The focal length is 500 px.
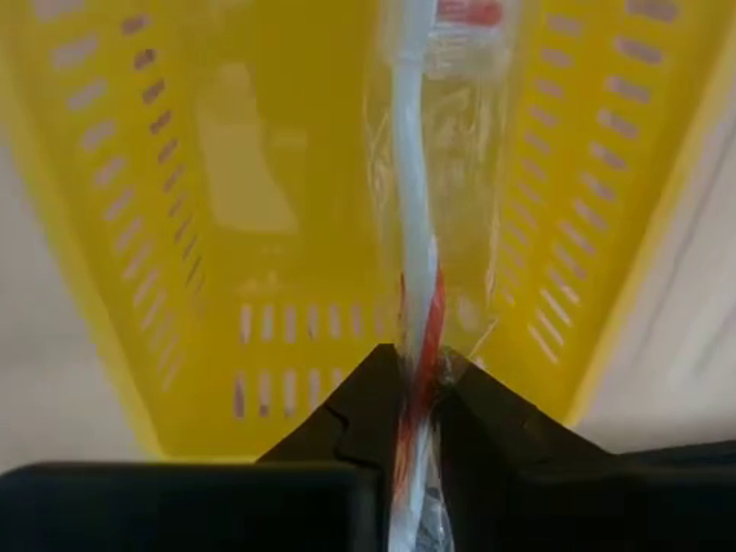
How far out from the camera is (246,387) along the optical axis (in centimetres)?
14.0

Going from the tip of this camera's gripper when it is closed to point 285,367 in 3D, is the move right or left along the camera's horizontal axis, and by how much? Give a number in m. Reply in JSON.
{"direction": "left", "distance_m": 0.036}

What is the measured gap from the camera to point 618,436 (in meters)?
0.242

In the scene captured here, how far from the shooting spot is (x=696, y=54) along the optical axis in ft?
0.261

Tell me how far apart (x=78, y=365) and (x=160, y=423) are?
0.266 feet

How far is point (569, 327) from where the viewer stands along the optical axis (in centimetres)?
12.1

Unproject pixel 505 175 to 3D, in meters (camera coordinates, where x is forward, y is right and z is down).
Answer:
(0.138, 0.038, -0.028)

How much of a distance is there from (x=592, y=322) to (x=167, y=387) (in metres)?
0.102

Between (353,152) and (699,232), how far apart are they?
126mm

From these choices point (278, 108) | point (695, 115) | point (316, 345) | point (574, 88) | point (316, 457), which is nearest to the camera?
point (316, 457)

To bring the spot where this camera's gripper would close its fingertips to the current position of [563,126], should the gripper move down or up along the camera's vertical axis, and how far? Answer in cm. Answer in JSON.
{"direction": "up", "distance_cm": 5.4}

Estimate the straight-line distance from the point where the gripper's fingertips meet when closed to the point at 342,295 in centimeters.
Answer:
5.6

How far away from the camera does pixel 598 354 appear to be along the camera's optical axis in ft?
0.375

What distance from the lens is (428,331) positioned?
100 mm

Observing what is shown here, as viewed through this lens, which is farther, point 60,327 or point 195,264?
point 60,327

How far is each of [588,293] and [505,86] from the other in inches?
2.23

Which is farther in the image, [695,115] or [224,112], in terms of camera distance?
[224,112]

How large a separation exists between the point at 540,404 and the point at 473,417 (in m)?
0.066

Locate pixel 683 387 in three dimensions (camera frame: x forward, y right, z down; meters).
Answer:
(0.224, 0.145, 0.051)

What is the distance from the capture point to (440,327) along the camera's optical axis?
0.331 feet

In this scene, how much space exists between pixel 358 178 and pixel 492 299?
5.4 centimetres

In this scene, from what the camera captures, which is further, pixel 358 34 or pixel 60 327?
pixel 60 327

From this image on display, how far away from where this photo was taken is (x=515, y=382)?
13.6cm

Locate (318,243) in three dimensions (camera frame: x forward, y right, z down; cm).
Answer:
(15.2, -1.5, -1.0)

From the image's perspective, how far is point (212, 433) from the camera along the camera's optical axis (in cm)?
13.0

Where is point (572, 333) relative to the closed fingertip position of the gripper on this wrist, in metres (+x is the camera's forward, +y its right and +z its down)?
(0.011, 0.038, -0.005)

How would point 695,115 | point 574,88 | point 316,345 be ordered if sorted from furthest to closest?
1. point 316,345
2. point 574,88
3. point 695,115
